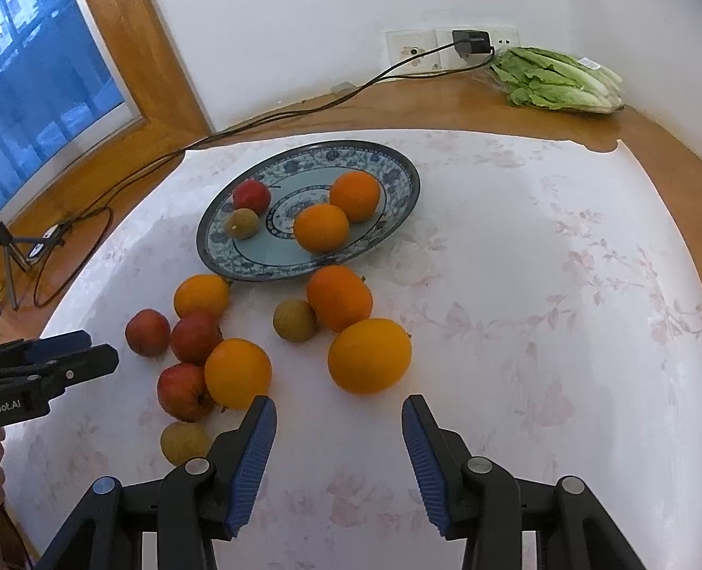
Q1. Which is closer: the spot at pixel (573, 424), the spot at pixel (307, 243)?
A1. The spot at pixel (573, 424)

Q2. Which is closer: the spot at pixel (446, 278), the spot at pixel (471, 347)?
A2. The spot at pixel (471, 347)

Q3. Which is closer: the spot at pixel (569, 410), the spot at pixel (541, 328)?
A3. The spot at pixel (569, 410)

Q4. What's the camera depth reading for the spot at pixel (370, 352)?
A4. 13.8 cm

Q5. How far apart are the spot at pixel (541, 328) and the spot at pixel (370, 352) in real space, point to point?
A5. 9.5 cm

